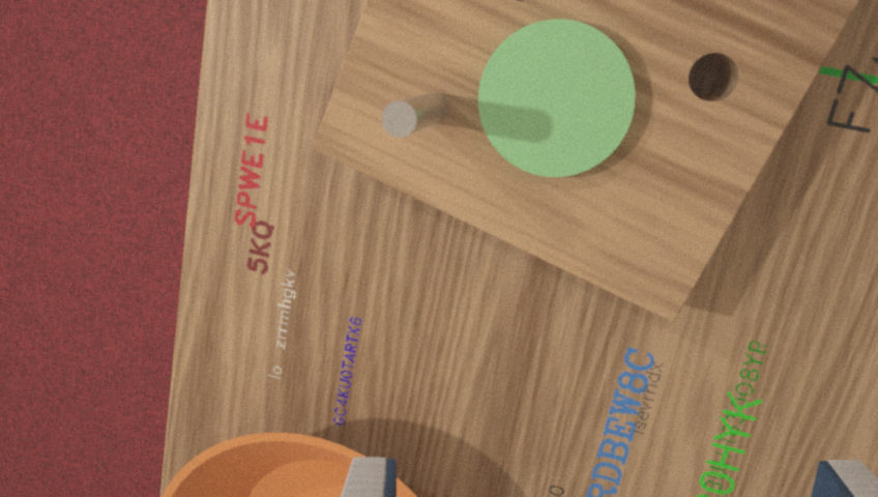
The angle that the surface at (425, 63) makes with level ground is 0 deg.
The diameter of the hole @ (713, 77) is 0.016 metres.
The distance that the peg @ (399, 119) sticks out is 0.051 metres.
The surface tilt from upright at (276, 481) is 90 deg.
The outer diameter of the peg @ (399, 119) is 0.011 metres.
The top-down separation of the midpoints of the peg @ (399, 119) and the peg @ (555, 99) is 0.045 metres.
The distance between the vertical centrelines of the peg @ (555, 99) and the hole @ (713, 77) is 0.054 metres.
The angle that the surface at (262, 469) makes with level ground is 49 deg.
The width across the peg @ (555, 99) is 0.055 metres.
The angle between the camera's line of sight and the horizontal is 72 deg.
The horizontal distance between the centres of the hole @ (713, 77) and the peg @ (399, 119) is 0.099 metres.
